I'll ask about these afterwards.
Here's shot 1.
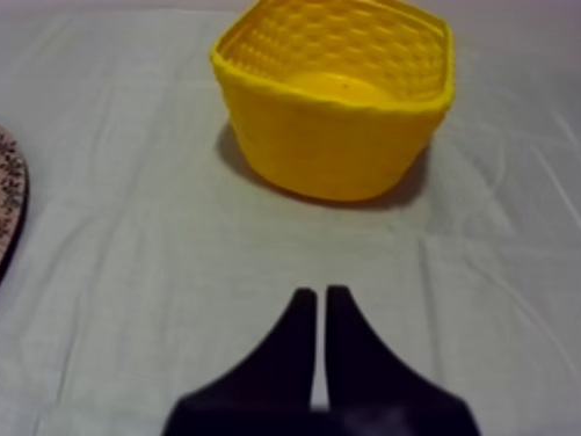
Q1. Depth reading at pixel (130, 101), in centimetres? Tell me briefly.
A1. Pixel (130, 101) lies at roughly 42.5 centimetres from the camera.

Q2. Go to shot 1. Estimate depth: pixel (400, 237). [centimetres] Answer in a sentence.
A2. The estimated depth of pixel (400, 237) from the camera is 33.5 centimetres.

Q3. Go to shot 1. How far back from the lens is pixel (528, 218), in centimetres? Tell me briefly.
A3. Looking through the camera, pixel (528, 218) is about 35.7 centimetres away.

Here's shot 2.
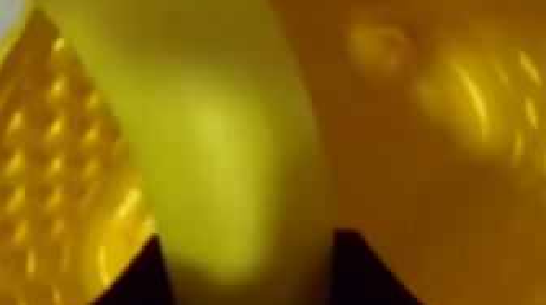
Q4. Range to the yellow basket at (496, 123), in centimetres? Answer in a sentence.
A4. By my estimate, the yellow basket at (496, 123) is 22.0 centimetres from the camera.

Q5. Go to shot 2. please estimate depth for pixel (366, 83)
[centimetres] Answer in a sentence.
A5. The estimated depth of pixel (366, 83) from the camera is 23.5 centimetres.

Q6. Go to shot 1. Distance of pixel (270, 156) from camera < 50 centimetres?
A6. yes

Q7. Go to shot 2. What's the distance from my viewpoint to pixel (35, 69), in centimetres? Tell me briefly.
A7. By my estimate, pixel (35, 69) is 16.2 centimetres from the camera.

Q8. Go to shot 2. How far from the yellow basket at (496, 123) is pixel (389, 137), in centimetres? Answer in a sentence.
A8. The straight-line distance between pixel (389, 137) and the yellow basket at (496, 123) is 4.1 centimetres.

